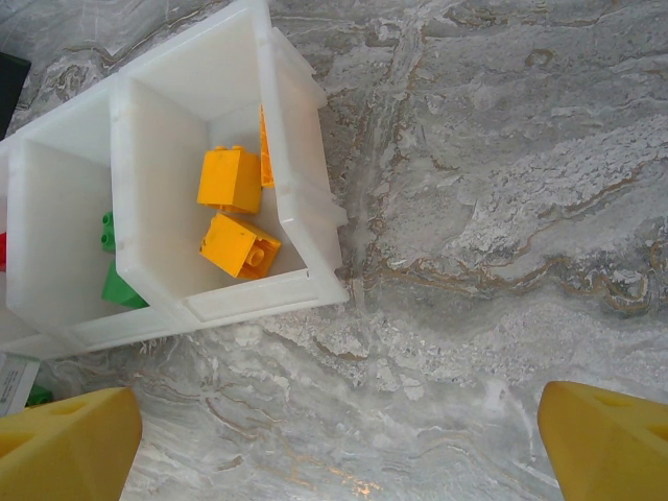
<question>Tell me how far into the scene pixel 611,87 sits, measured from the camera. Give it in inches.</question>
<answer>Its depth is about 8.6 in.</answer>
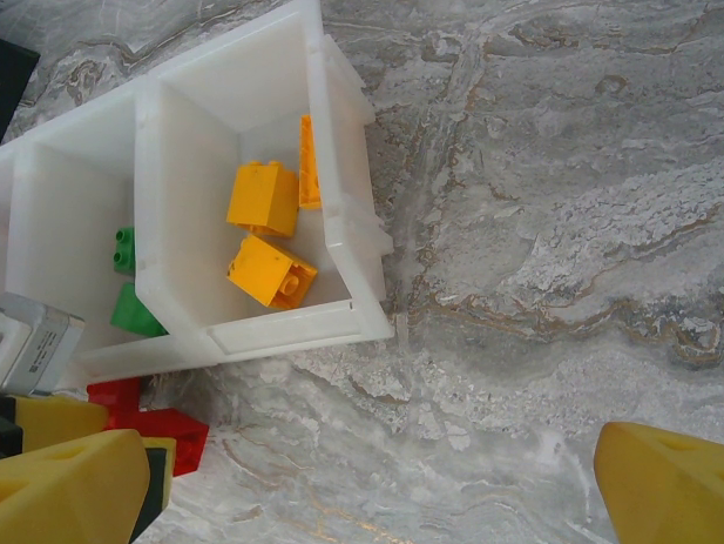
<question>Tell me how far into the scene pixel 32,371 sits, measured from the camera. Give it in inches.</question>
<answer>Its depth is about 8.3 in.</answer>
